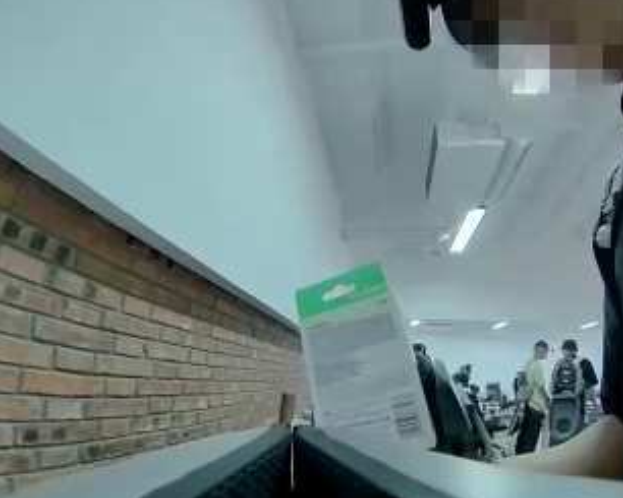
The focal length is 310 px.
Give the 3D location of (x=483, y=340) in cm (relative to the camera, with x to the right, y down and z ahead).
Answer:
(288.7, 147.7, 466.9)

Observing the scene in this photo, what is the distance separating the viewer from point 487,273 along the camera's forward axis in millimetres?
4339

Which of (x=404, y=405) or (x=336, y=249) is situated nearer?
(x=404, y=405)

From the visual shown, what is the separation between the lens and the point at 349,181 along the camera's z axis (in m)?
3.223

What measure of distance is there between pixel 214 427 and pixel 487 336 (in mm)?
4917

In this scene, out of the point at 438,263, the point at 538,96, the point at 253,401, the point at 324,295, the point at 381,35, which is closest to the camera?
the point at 324,295

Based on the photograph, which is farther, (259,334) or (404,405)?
(259,334)

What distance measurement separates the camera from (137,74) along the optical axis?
0.615m

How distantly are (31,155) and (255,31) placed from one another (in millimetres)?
1216

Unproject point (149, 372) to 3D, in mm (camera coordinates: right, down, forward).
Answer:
(-493, 375, 818)

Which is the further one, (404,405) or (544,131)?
(544,131)

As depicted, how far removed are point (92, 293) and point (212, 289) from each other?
22.38 inches

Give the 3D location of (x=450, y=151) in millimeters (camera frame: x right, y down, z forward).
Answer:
(1055, -748, 2217)

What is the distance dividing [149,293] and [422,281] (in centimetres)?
420.7

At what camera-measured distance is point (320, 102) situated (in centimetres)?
234.9

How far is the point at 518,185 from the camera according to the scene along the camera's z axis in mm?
3053

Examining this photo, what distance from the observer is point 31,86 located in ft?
1.223

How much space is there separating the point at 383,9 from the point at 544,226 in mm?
3484

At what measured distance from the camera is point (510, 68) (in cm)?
160.9

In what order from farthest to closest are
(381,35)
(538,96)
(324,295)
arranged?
(538,96) > (381,35) > (324,295)

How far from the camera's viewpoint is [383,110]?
2.400 metres

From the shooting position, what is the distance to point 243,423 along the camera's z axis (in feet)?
4.619

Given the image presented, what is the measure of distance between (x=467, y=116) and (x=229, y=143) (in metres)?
2.172
